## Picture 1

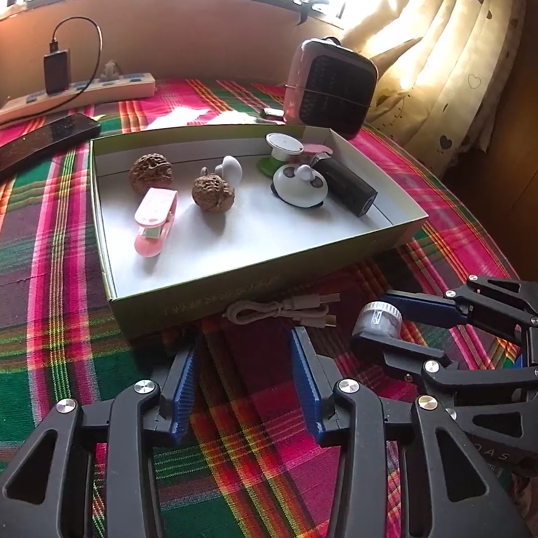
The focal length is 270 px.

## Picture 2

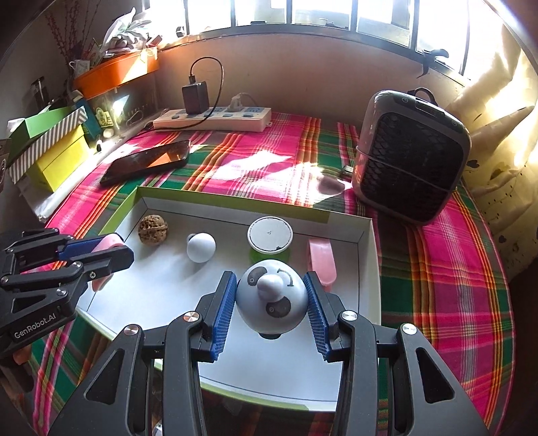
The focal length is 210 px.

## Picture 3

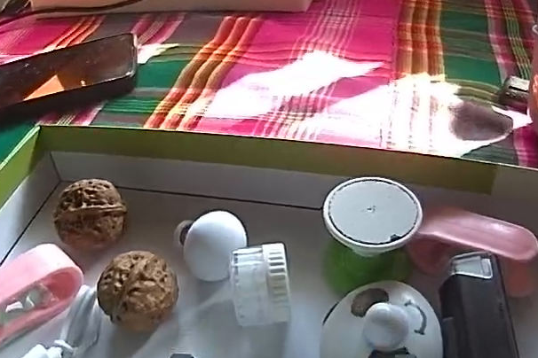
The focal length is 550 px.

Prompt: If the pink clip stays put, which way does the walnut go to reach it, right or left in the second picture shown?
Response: right

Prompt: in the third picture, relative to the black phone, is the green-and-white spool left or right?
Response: right

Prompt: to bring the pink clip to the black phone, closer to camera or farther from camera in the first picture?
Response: farther

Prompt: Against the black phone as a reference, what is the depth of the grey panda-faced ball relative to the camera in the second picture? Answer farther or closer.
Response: closer

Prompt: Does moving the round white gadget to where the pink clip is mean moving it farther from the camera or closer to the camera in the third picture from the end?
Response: closer

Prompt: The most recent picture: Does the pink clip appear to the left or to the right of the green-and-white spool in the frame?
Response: left

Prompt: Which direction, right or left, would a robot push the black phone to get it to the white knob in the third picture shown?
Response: right

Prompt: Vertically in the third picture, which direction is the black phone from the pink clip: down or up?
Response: up

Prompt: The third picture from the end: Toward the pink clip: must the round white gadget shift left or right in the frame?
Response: left

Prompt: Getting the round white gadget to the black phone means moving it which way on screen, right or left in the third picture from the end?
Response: left

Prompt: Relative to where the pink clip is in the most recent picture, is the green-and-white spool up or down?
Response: up

